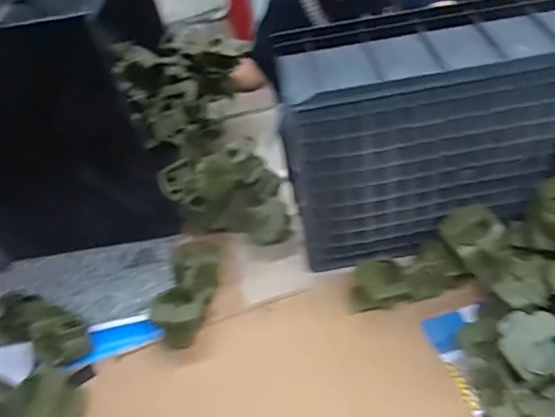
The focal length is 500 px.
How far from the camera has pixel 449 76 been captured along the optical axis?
619mm

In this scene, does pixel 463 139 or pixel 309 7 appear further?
pixel 309 7

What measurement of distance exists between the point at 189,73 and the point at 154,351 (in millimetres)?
589

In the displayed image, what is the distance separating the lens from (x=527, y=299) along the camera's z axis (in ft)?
2.101

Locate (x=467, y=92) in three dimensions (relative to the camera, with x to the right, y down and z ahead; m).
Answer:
(0.243, -0.148, 0.629)

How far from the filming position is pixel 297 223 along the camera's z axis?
94.0cm

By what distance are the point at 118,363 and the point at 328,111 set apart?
0.502 m

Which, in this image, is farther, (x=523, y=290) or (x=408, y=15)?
(x=408, y=15)

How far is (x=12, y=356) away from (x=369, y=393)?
59.5 cm

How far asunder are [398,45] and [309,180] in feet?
0.737

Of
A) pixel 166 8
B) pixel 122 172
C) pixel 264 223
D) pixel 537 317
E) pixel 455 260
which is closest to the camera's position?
pixel 537 317

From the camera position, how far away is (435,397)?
67.9 cm

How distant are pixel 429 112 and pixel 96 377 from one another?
2.034 feet

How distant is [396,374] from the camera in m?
0.708

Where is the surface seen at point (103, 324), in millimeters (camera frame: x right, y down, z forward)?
(-285, 191, 851)

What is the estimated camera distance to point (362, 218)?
2.503 ft

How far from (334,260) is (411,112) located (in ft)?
0.959

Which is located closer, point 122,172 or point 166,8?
point 122,172

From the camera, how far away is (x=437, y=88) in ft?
2.056

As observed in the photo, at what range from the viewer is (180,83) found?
40.85 inches

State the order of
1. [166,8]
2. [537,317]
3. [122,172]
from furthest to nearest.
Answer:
[166,8]
[122,172]
[537,317]

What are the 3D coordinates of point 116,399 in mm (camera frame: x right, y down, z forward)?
(-234, 280, 751)

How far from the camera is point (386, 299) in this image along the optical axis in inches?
29.06
